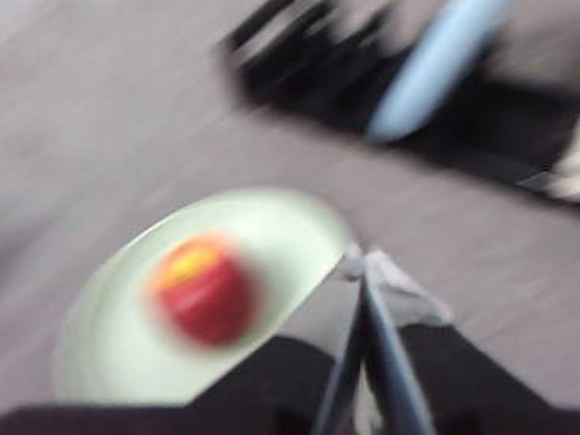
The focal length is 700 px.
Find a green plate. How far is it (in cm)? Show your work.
Pixel: (119, 354)
Edges: (61, 400), (313, 198)
Size in the image = sqrt((313 - 61)**2 + (400 - 198)**2) = 323 px
Physical size ~ 23.3 cm
Distance from the camera = focal length * physical size / size in the image = 700 * 23.3 / 323 = 50.5 cm
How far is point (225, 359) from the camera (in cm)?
49.3
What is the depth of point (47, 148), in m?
0.682
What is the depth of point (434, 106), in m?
0.519
